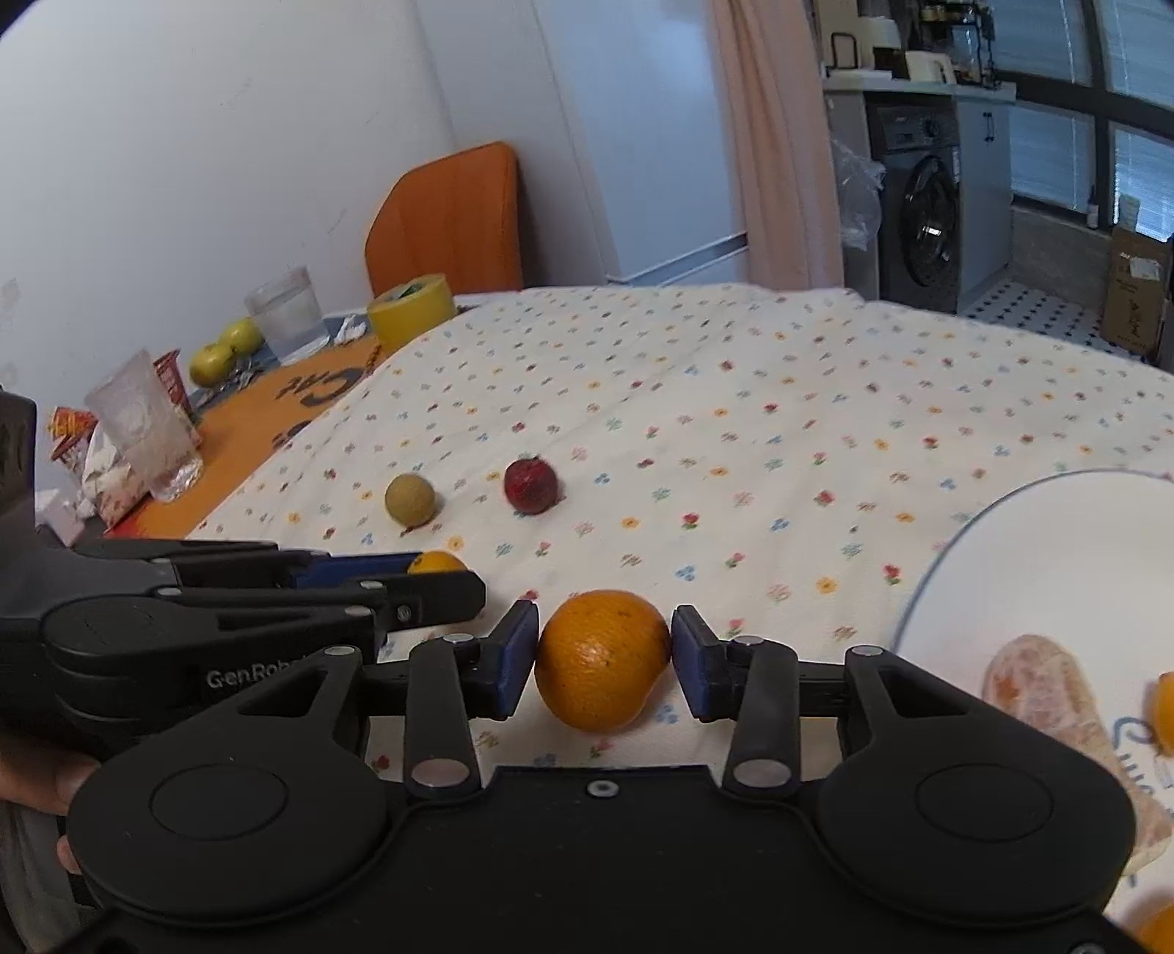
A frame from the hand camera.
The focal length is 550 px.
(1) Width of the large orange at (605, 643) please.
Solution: My estimate is 30 mm.
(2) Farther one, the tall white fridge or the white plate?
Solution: That's the tall white fridge.
